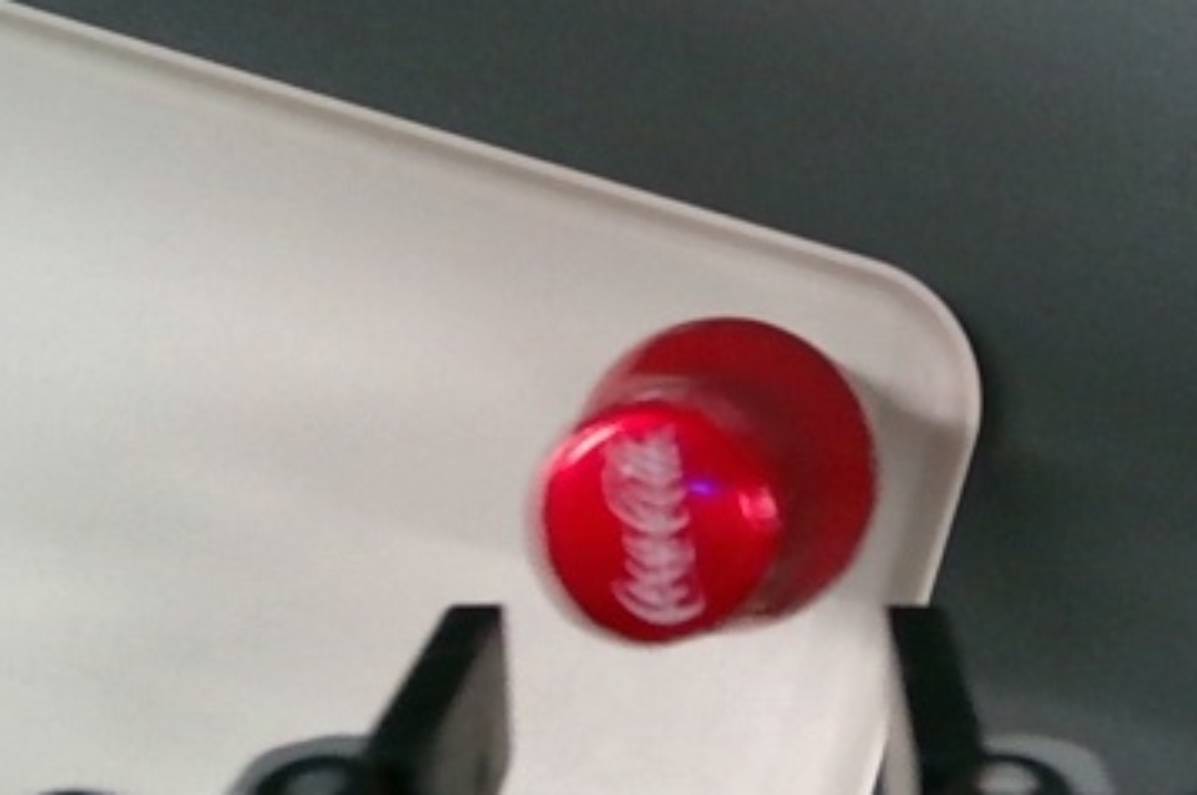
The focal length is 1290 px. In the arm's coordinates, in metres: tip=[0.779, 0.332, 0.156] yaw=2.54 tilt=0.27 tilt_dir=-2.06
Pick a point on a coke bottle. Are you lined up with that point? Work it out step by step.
Coke bottle: at (703, 516)
Spot straight below the gripper: (747, 533)
Gap right in the picture ≈ 0.005 m, ignoring height (the point only appears left of the landing spot because of the viewpoint)
Gap up in the picture ≈ 0.019 m
Picture right, in the arm's axes = (cos(yaw), sin(yaw)) = (cos(2.54), sin(2.54)) = (-0.824, 0.566)
Picture up, in the arm's axes = (-sin(yaw), cos(yaw)) = (-0.566, -0.824)
Move = gap right × picture right + gap up × picture up = 0.005 × (-0.824, 0.566) + 0.019 × (-0.566, -0.824) = (-0.015, -0.013) m
Target = tip + move = (0.779, 0.332) + (-0.015, -0.013) = (0.764, 0.319) m
Distance to move = √((-0.015)² + (-0.013)²) = 0.01985 m
Lined up (within 0.02 m)? 0.01985 < 0.02, so yes
